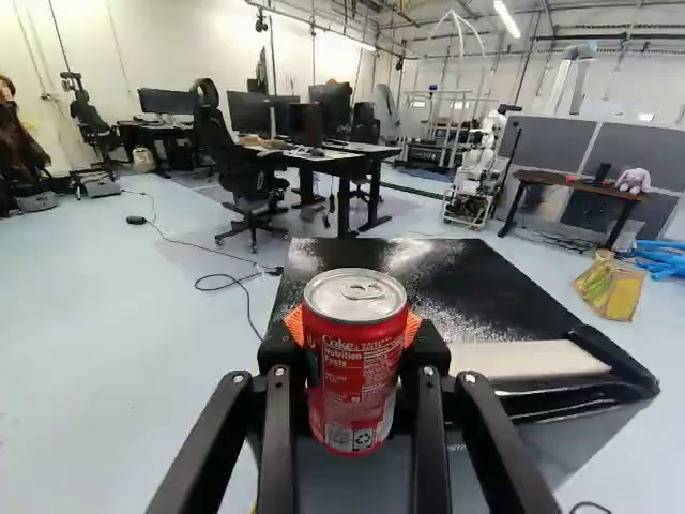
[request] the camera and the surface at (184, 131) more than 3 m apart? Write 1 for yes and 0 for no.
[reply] 1
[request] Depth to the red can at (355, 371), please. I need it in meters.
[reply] 0.129
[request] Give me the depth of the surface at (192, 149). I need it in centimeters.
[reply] 475.0
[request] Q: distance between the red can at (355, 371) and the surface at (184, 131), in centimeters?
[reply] 522.6
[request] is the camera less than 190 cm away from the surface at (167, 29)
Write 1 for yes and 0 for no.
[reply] 0
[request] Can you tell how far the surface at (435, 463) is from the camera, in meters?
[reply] 0.088
